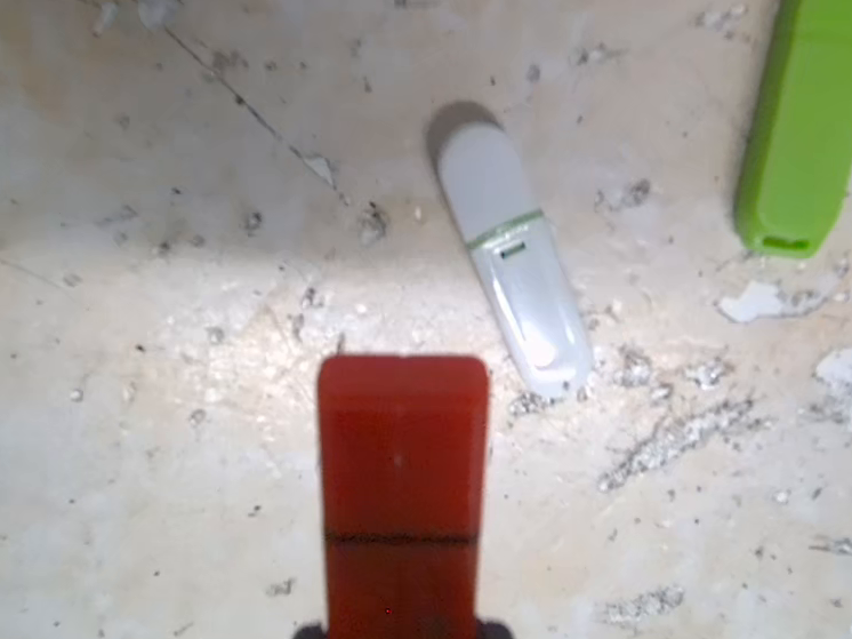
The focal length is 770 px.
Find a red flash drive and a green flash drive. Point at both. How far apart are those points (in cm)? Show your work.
Red flash drive: at (399, 405), depth ≈ 7.0 cm
Green flash drive: at (826, 42), depth ≈ 14.9 cm
Difference across the image ≈ 9.4 cm
Depth difference = 14.9 - 7.0 = 7.9 cm
Total distance = sqrt(difference across the image^2 + depth difference^2) = sqrt(9.4^2 + 7.9^2) = 12.3 cm
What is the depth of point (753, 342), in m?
0.174
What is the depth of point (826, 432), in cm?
18.0
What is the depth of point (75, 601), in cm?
17.8
